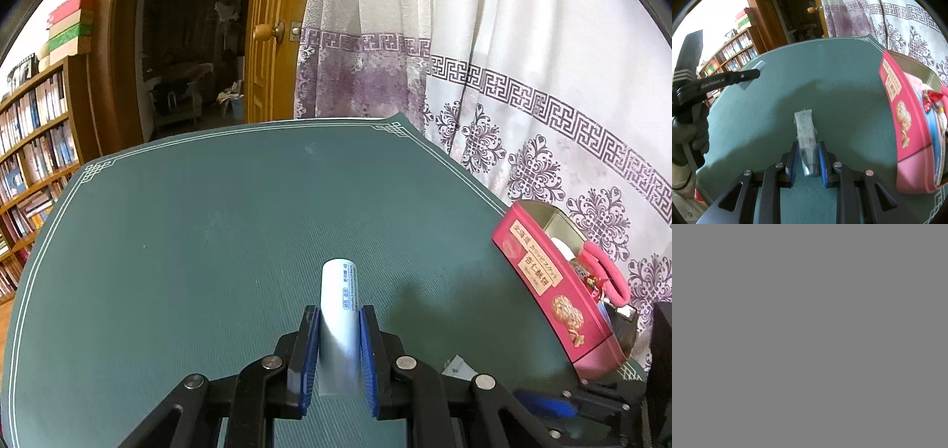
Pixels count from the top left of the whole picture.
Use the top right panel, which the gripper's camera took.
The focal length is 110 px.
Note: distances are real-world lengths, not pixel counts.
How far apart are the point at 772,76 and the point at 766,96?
0.339ft

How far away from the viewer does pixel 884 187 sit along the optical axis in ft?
0.15

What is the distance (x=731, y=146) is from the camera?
0.17 m

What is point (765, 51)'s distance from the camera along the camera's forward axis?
1.24 m

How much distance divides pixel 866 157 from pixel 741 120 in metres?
0.25

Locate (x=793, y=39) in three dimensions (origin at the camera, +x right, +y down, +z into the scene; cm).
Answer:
(-41.6, -234.2, 253.4)

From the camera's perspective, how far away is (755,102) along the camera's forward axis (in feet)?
0.79

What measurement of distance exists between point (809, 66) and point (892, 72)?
0.22 metres

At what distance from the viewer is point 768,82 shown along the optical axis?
0.931 ft

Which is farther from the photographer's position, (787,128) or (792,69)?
(792,69)

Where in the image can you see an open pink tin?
(901, 110)

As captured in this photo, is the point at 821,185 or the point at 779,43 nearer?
the point at 821,185

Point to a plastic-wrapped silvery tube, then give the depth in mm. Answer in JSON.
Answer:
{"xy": [805, 130], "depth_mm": 130}

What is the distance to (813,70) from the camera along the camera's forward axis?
259 mm

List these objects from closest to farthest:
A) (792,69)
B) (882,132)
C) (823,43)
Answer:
(882,132) → (792,69) → (823,43)

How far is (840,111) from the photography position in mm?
162

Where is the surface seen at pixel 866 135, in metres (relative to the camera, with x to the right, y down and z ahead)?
(0.079, 0.024, 0.126)

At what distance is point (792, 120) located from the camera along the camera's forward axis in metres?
0.17

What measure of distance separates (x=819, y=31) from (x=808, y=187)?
152.87 inches
